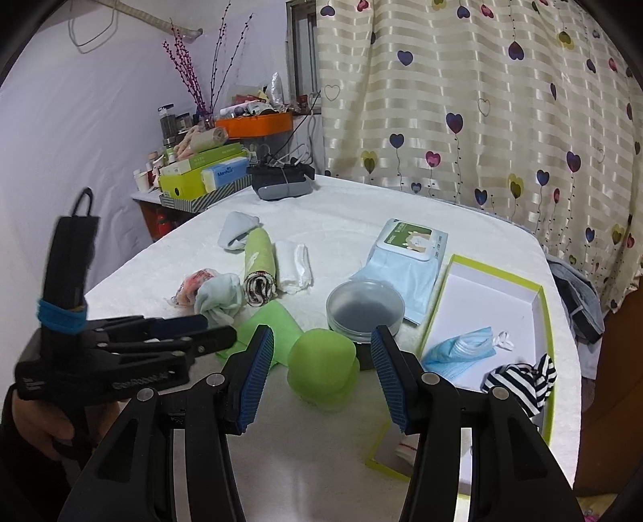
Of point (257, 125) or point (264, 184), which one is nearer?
point (264, 184)

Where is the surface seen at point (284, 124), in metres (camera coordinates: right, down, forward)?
(-0.134, -0.547, 0.812)

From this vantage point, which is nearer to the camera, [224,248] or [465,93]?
[224,248]

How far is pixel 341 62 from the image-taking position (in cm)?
51.9

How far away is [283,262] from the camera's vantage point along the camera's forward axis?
1.073 feet

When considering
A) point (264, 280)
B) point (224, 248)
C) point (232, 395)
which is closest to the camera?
point (232, 395)

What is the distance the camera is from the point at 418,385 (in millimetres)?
74

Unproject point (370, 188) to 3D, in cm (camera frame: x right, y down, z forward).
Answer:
(12.7, -20.4, 59.3)

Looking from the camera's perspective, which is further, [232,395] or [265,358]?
[265,358]

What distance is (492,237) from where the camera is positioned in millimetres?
406

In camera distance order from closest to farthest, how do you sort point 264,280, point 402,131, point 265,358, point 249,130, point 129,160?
point 265,358
point 264,280
point 402,131
point 249,130
point 129,160

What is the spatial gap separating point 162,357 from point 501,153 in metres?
0.819

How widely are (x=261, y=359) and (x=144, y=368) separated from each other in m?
0.069

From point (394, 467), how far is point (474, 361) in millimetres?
126

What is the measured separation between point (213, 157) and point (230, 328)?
0.645 meters

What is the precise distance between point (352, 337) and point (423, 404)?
121 millimetres

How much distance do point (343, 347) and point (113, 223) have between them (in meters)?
1.252

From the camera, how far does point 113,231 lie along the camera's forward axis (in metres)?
0.876

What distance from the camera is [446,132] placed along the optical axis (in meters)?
0.585

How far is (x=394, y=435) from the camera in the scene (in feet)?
0.528

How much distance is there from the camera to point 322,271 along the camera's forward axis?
0.345 meters

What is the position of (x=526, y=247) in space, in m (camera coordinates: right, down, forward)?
(0.422, -0.044, 0.374)

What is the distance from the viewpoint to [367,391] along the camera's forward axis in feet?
0.666
